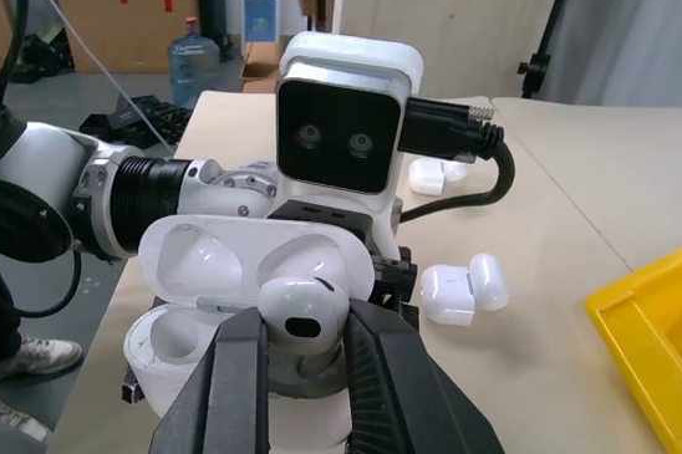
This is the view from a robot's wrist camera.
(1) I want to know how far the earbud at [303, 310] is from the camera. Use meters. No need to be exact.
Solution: 0.09
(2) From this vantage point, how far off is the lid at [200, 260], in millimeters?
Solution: 122
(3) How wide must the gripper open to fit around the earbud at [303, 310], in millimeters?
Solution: 16
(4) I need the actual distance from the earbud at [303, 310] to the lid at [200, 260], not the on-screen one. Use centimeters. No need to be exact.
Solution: 4
